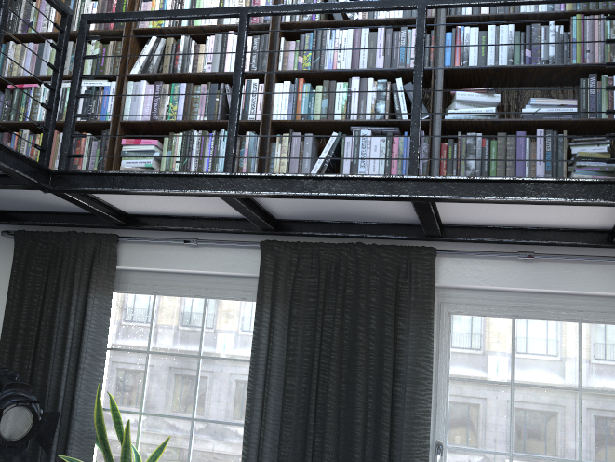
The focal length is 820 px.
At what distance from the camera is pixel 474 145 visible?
4174 mm

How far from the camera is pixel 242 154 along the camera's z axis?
14.6 feet

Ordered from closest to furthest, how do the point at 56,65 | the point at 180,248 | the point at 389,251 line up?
the point at 56,65, the point at 389,251, the point at 180,248

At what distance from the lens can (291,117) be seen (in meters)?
4.42

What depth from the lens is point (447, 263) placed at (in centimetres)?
435

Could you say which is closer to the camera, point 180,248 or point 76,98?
point 76,98

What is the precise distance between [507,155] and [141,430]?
2.50 meters

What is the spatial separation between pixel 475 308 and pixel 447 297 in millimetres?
158

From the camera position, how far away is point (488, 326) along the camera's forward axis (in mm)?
4390

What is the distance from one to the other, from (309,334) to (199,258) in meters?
0.79

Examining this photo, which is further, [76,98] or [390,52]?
[390,52]

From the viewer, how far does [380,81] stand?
4354 mm

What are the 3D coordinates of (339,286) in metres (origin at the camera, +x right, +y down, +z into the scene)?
(0.16, 0.29, 4.34)

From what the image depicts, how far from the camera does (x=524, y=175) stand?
4096 millimetres

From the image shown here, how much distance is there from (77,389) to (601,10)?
3.41 meters

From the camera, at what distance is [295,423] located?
4264mm

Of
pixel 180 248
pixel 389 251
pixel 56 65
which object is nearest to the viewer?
pixel 56 65

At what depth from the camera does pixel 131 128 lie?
15.5 ft

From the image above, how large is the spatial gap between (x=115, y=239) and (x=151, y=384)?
0.85 m

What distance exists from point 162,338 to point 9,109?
165 centimetres

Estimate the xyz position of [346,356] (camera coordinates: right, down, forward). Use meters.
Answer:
(0.20, 0.64, 4.29)

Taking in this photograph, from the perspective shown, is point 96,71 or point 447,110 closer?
point 447,110

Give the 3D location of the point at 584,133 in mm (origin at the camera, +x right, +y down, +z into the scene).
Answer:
(1396, -494, 4254)
